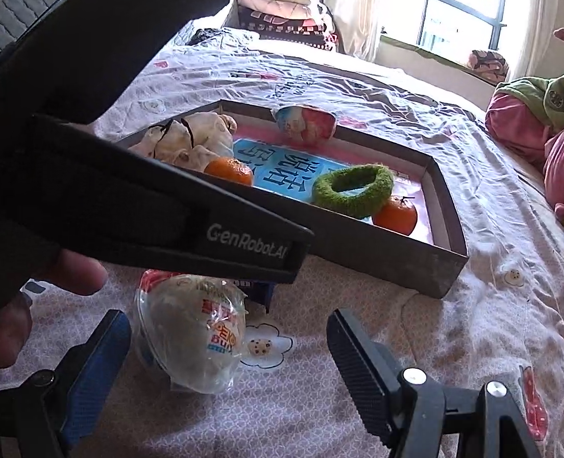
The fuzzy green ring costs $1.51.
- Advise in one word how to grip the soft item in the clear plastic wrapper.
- Gently
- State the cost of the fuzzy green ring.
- $1.51
- How far does the point located at 195,332 lie from the point of view of this shot? Tell me briefly.
- Estimated at 109 mm.
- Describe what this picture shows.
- A gripper is held over a bed with a patterned sheet, near a plastic-wrapped item and an open box holding orange fruit, a fuzzy green ring and other small things.
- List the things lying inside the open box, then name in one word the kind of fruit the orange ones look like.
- Oranges
- depth from camera for the tray located at 432,275
Tell me briefly.
- Looks like 198 mm.
- What depth would a depth sensor at the camera report for the spot at pixel 164,449? Tell me briefly.
- Maybe 98 mm.
- As seen in the photo, which lies farther from the camera: the spot at pixel 461,264 or the spot at pixel 396,415? Tell me briefly.
- The spot at pixel 461,264, it's more distant.
